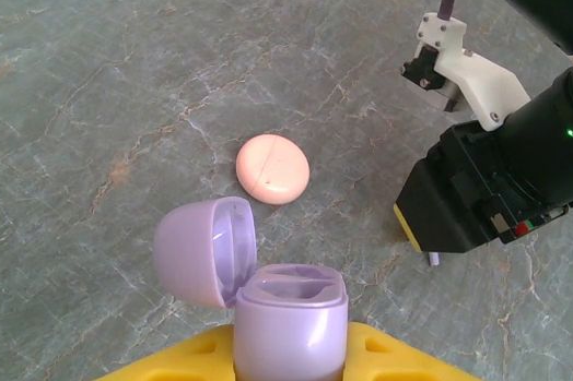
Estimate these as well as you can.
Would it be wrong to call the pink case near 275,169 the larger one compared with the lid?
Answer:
No
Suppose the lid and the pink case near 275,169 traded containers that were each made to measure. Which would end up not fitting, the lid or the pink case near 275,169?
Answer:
The pink case
